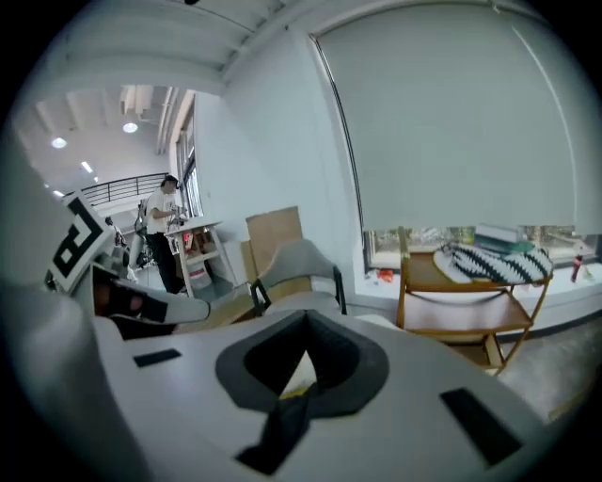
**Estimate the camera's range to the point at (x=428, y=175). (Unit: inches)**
~24.8in

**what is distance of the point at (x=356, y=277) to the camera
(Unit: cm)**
~88.2cm

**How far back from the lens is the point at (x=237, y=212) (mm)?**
~1445mm

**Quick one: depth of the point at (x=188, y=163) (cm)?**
~279.1cm

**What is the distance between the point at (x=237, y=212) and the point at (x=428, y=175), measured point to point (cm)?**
~167.0cm

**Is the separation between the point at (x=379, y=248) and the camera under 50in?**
Yes

